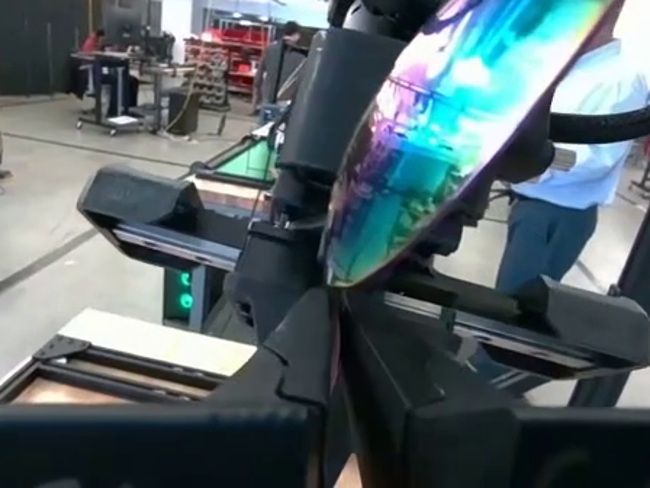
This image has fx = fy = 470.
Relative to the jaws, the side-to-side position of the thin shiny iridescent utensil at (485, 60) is 26 mm right.
